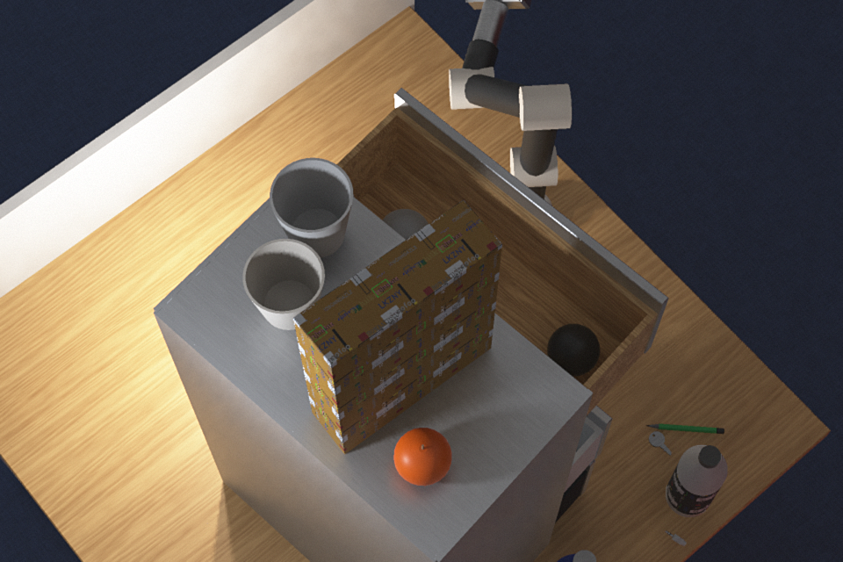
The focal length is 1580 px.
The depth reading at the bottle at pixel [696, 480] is 2.24 metres.
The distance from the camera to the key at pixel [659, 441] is 2.42 metres.
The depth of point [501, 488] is 1.70 metres.
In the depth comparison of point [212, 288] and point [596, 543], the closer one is point [212, 288].
